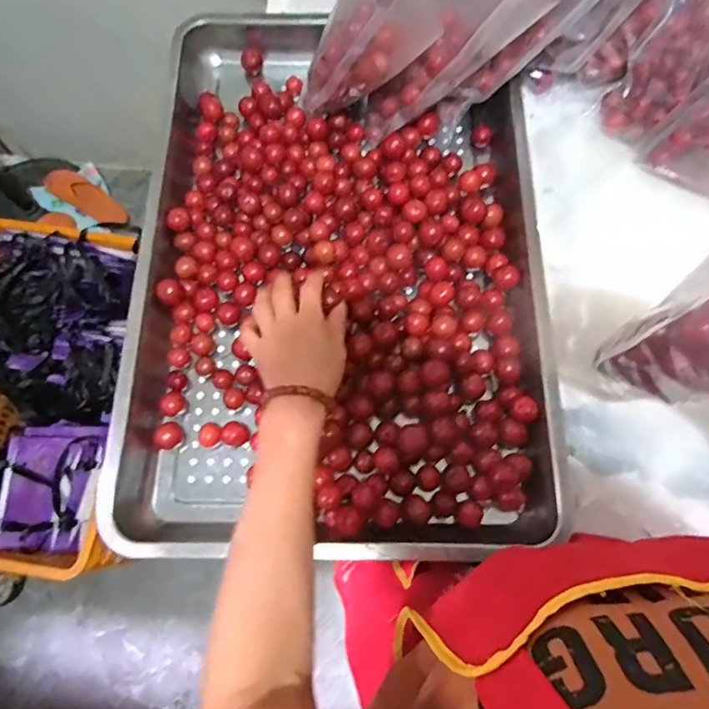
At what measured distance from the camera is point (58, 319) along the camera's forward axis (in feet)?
3.47

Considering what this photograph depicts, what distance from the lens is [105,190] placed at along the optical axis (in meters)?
1.53

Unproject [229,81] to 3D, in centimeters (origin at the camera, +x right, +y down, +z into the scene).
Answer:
(-15.5, -33.7, 62.8)

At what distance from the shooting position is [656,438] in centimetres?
47.1

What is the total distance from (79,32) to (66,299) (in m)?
0.65

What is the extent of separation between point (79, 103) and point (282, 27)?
0.97 metres

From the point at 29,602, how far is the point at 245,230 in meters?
1.13

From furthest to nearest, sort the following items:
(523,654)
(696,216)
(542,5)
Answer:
1. (696,216)
2. (542,5)
3. (523,654)

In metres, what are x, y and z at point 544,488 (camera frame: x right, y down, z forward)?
(0.167, 0.118, 0.451)

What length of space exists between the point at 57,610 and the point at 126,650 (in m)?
0.20

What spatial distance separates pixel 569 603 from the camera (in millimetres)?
213

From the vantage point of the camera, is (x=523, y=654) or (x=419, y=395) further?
(x=419, y=395)

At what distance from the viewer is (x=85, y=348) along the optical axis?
1083mm

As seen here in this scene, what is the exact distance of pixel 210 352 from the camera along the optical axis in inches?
20.07

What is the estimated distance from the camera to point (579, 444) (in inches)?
18.78

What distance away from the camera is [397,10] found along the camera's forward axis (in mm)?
460

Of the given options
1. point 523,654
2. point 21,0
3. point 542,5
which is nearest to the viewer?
point 523,654

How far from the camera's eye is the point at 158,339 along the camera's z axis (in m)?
0.51

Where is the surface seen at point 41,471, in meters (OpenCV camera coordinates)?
(-0.594, 0.222, 0.968)

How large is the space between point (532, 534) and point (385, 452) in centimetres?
14.4

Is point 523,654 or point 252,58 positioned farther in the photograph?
point 252,58

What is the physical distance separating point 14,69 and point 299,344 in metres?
1.29

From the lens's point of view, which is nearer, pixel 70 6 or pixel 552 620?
pixel 552 620
